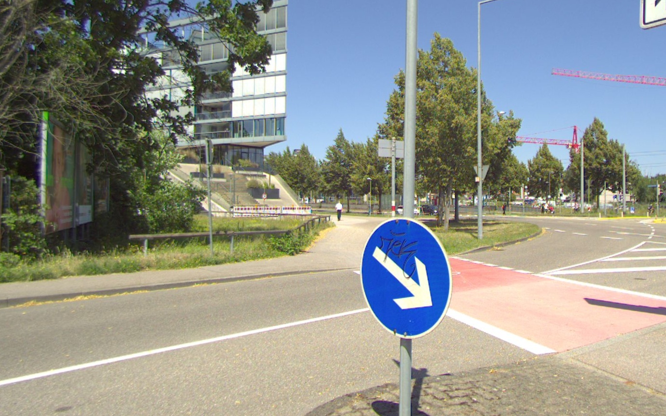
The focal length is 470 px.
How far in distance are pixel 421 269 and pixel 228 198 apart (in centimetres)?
3903

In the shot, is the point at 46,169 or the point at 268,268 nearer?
the point at 268,268

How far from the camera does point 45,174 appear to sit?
11.6m

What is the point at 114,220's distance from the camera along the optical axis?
20.7 m

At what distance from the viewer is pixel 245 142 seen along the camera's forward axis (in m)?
74.1

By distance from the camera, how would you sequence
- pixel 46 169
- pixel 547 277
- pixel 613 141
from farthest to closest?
pixel 613 141
pixel 46 169
pixel 547 277

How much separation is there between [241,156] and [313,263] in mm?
57245

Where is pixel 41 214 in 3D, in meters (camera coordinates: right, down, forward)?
(-6.47, 0.13, 11.05)

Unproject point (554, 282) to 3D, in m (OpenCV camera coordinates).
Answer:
(4.11, 1.32, 8.56)

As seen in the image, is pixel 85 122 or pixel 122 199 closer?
pixel 85 122

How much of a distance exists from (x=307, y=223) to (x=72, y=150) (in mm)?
10732

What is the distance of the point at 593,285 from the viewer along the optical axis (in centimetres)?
814

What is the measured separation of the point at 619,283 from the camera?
8.23 m

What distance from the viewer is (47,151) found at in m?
11.7

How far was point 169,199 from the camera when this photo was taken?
24.7m

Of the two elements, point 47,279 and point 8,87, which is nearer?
point 47,279

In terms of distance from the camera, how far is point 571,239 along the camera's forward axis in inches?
701

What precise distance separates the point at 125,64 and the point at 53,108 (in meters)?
3.64

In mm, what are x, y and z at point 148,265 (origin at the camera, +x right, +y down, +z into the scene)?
(-4018, 1199, 10795)

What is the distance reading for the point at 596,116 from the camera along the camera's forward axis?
244 feet

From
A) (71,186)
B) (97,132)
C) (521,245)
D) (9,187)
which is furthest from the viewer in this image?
(521,245)

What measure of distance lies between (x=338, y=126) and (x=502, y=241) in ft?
205

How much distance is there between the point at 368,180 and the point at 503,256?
54.6 metres
